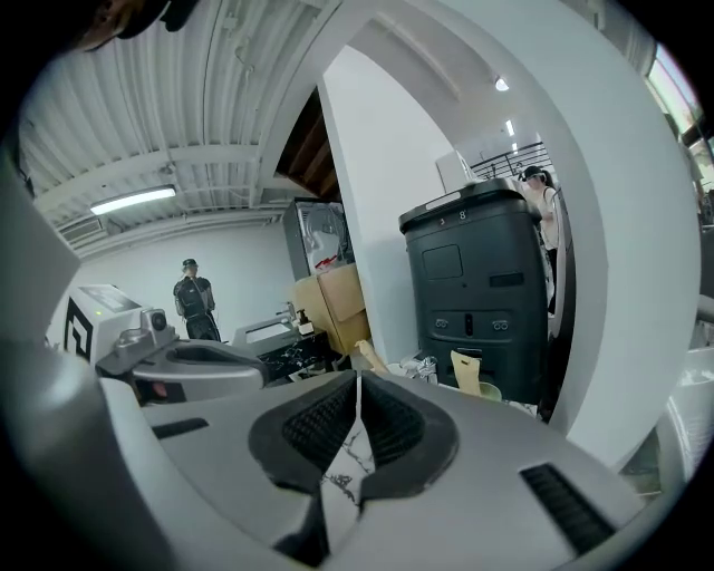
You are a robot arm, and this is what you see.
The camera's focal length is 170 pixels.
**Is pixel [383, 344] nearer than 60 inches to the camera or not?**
Yes

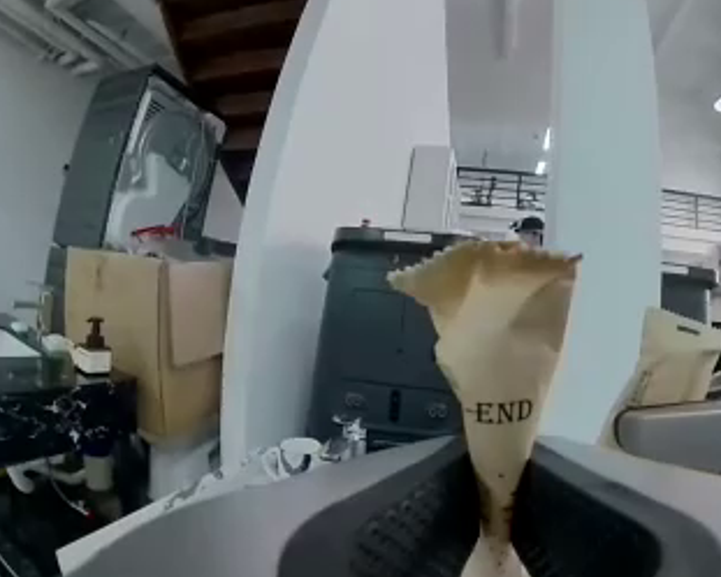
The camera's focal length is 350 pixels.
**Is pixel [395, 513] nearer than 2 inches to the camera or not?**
No

